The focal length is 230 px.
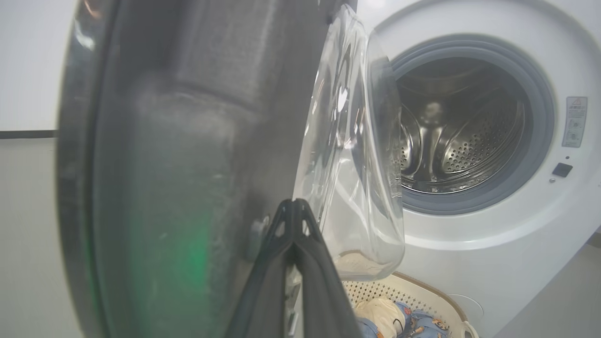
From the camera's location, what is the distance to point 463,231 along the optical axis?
0.481 m

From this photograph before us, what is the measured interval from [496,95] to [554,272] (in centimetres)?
47.6

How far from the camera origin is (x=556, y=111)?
0.348 metres

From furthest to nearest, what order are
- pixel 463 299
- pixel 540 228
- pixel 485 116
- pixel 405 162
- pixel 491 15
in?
1. pixel 405 162
2. pixel 485 116
3. pixel 463 299
4. pixel 540 228
5. pixel 491 15

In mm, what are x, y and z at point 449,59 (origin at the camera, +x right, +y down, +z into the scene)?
(249, -207, 380)

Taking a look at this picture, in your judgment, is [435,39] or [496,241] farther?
[496,241]

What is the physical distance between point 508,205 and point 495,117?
36.9cm

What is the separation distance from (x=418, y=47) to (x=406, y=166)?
482mm

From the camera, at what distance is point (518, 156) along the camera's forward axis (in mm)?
395

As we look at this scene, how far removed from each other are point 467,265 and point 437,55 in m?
0.430

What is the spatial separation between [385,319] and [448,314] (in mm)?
141

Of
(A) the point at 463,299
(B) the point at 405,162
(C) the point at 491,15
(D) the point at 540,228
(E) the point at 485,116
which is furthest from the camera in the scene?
(B) the point at 405,162

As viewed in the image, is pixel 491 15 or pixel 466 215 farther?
pixel 466 215

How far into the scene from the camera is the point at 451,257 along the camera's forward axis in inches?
19.45

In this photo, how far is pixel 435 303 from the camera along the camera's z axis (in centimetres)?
52.0

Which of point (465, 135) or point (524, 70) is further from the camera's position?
point (465, 135)

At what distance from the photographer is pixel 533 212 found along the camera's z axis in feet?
1.352

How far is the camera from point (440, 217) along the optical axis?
49.4 centimetres

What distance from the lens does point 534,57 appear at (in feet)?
1.096

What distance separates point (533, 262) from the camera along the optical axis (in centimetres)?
42.9

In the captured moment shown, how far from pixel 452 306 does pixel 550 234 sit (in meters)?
0.236

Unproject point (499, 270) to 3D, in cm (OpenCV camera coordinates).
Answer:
(40.9, 18.5, 46.4)

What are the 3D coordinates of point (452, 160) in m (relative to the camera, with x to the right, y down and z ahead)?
(0.493, -0.069, 0.748)
